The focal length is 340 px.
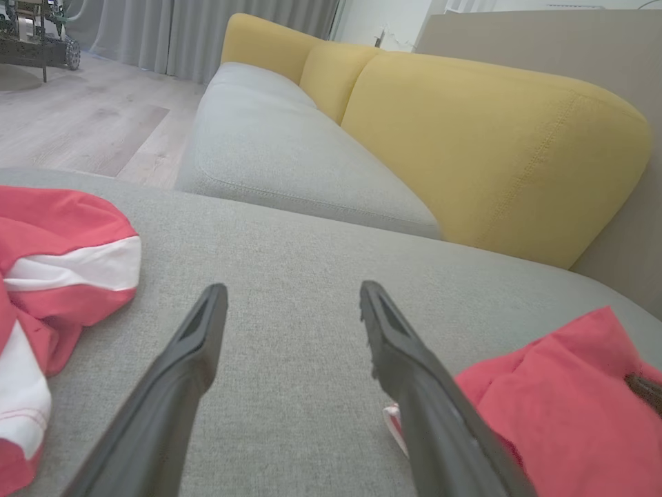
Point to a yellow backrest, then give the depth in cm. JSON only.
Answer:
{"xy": [470, 139], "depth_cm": 80.1}

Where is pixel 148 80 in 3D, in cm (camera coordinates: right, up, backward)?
(-141.8, 131.4, -243.5)

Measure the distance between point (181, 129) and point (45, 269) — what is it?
5.895ft

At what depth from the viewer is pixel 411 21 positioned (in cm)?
178.3

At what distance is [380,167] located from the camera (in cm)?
92.5

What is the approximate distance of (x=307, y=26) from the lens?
304.9 centimetres

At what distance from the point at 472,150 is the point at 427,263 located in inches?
18.53

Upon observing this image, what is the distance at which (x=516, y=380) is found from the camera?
246 millimetres

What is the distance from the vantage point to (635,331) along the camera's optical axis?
0.49 meters

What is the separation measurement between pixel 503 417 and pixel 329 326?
127mm

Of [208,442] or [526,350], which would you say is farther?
[526,350]

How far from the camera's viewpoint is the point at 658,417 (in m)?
0.25

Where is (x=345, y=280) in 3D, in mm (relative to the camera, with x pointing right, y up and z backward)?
(13, -32, -337)

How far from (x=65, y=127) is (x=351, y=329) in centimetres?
162.3

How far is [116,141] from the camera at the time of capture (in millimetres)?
1333

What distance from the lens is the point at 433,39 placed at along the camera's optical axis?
1608 mm

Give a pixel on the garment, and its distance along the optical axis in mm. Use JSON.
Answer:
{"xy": [546, 407], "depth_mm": 234}

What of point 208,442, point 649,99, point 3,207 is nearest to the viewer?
point 208,442

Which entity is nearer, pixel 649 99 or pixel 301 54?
pixel 649 99
